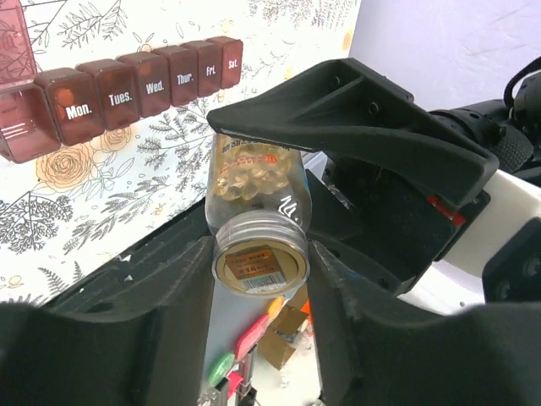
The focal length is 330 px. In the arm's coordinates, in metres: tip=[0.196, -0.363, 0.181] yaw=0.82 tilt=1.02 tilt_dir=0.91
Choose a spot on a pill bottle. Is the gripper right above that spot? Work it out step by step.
Pill bottle: pixel (258, 205)
Spot straight below the gripper: (71, 151)
Gap right in the image ≈ 0.004 m
Gap up in the image ≈ 0.020 m (measured parallel to the ground, though from here the point appears below the landing spot)
Image right, in the arm's axes = (cos(yaw), sin(yaw)) = (cos(0.82), sin(0.82)) = (0.682, 0.731)
Image up, in the arm's axes = (-sin(yaw), cos(yaw)) = (-0.731, 0.682)
Move = gap right × image right + gap up × image up = 0.004 × (0.682, 0.731) + 0.020 × (-0.731, 0.682) = (-0.012, 0.017) m
New position = tip + move = (0.196, -0.363) + (-0.012, 0.017) = (0.184, -0.346) m
Distance to move = √((-0.012)² + 0.017²) = 0.021 m
Lined up (within 0.02 m)? 0.021 ≥ 0.02, so no
